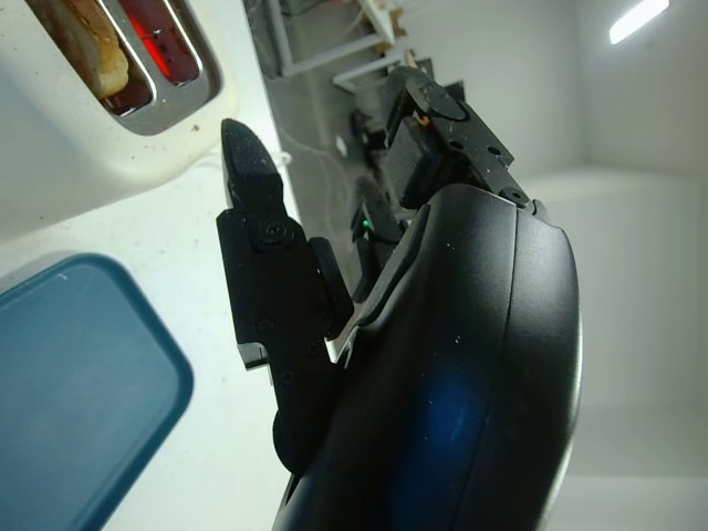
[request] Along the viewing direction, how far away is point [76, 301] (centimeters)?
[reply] ~23.8 cm
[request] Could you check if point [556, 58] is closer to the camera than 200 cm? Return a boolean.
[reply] False
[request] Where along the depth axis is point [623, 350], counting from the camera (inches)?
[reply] ~112.1 in
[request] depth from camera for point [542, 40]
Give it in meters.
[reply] ~2.834 m
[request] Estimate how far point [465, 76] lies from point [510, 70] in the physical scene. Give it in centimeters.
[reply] ~38.6 cm
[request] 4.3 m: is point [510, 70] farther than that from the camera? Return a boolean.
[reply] False
